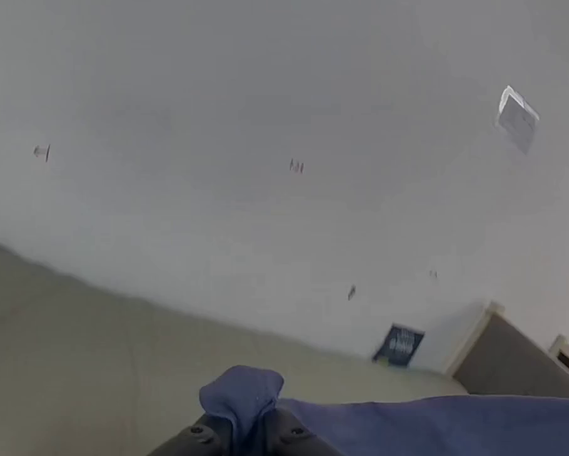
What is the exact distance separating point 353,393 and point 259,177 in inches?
25.00

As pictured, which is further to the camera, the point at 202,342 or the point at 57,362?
the point at 202,342

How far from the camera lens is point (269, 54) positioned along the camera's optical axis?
2.776 feet

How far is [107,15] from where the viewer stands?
720 mm

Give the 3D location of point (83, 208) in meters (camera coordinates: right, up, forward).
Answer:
(-0.530, 0.060, 0.841)

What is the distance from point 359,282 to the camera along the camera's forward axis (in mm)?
1103

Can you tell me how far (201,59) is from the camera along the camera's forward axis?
811 mm

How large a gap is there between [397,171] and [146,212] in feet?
2.375

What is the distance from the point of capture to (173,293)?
966mm

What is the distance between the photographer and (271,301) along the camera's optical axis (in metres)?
1.047

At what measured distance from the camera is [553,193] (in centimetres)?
121.2

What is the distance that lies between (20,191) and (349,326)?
1088 millimetres

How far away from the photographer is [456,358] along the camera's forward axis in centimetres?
124.1

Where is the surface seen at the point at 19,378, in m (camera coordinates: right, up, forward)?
(-0.424, -0.236, 0.428)

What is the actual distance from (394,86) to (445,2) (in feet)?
1.166

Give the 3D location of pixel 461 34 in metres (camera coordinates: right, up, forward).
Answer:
(0.565, 0.611, 0.938)

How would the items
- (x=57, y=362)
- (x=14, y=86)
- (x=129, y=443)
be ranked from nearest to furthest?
1. (x=129, y=443)
2. (x=57, y=362)
3. (x=14, y=86)

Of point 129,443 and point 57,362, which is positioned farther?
point 57,362

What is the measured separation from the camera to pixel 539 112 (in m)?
1.084

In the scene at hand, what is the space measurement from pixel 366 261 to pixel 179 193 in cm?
59.3

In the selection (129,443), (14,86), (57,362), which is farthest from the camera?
(14,86)

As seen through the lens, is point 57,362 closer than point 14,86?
Yes

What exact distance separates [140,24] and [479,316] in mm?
1491
